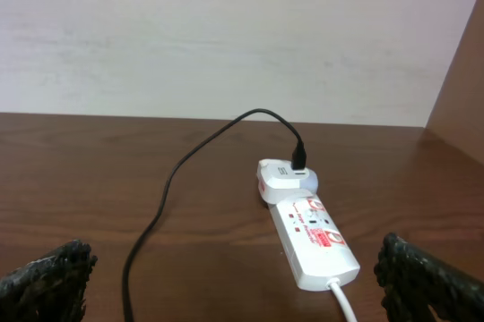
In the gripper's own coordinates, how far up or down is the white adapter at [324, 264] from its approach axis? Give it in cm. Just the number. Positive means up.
-13.4
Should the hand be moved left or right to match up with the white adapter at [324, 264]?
right
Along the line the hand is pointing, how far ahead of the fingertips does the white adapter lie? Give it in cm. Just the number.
13.9
